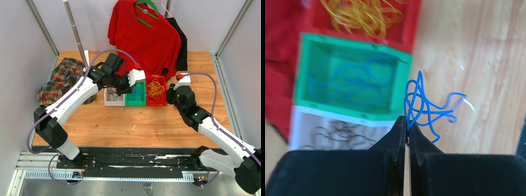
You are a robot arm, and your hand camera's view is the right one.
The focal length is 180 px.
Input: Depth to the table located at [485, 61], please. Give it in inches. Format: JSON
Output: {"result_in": 12.8}
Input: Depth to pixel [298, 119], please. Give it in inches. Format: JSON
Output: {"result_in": 12.4}
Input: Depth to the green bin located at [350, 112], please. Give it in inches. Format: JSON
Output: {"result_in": 11.6}
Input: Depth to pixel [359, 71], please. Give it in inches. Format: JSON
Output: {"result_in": 14.5}
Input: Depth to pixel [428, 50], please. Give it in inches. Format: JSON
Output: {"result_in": 13.5}
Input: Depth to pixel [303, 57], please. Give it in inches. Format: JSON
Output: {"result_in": 11.9}
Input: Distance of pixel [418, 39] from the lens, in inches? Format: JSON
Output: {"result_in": 13.6}
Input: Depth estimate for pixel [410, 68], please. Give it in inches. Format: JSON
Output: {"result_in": 12.6}
